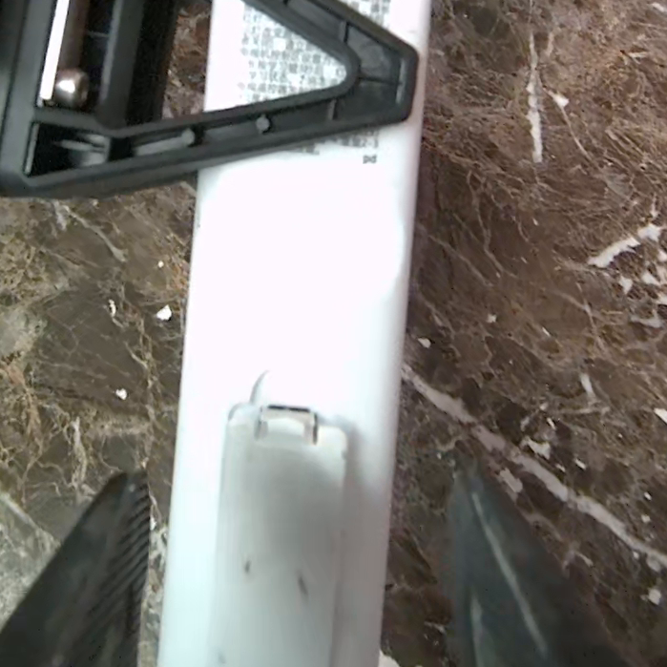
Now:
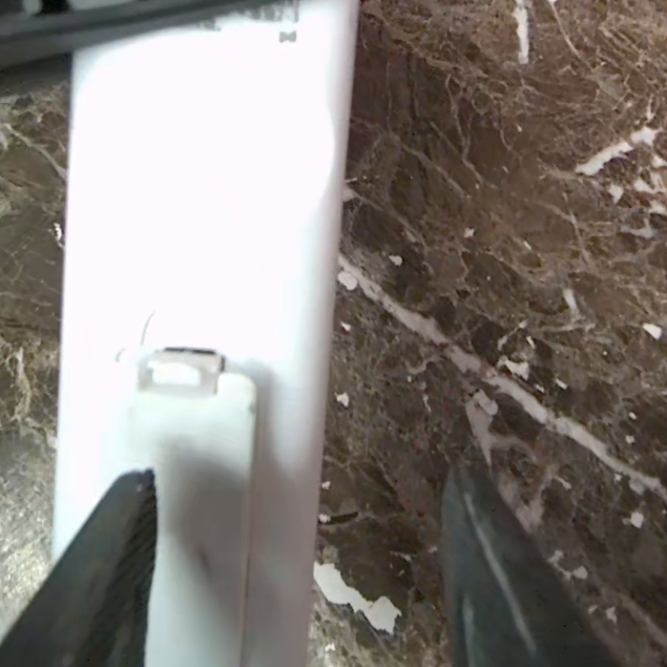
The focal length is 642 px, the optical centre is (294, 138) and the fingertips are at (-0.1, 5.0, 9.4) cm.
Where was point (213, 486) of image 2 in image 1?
[311, 523]
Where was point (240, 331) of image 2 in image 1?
[330, 393]
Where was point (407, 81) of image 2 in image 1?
[432, 176]
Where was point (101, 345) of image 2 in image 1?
[216, 404]
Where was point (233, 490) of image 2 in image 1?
[327, 528]
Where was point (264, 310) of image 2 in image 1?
[348, 376]
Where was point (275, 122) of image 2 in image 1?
[365, 232]
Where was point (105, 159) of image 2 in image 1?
[227, 259]
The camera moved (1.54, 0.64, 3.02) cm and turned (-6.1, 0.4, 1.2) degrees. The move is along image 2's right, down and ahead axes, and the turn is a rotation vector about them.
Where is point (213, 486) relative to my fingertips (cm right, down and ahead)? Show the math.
Match in image 1: (311, 523)
Lens distortion: small
With the camera's turn undone = (311, 523) rotated by (6.1, -0.4, -1.2) degrees = (313, 435)
Disparity in x = 313 - 213 = 100 px
Pixels from centre = 313 - 294 = 19 px
Depth = (focal length * move right - pixels from centre * move ahead) / disparity = (642 * 1.54 - 19 * 3.02) / 100 = (988.68 - 57.38) / 100 = 931.3 / 100 = 9.3 cm
Right of the camera: about -1.2 cm
Down from the camera: about 4.7 cm
Offset = (right, down, depth) - fingertips = (-1.2, 4.7, 9.3) - (-0.1, 5.0, 9.4) = (-1.1, -0.3, -0.1) cm
Between the fingers? yes
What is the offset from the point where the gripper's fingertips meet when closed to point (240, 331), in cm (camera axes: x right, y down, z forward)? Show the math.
Match in image 1: (330, 393)
Lens distortion: small
With the camera's turn undone = (330, 393) rotated by (6.1, -0.4, -1.2) degrees = (329, 316)
Disparity in x = 329 - 240 = 89 px
Pixels from centre = 329 - 294 = 35 px
Depth = (focal length * move right - pixels from centre * move ahead) / disparity = (642 * 1.54 - 35 * 3.02) / 89 = (988.68 - 105.7) / 89 = 882.98 / 89 = 9.9 cm
Right of the camera: about -0.8 cm
Down from the camera: about 2.8 cm
Offset = (right, down, depth) - fingertips = (-0.8, 2.8, 9.9) - (-0.1, 5.0, 9.4) = (-0.7, -2.2, 0.5) cm
Between the fingers? maybe
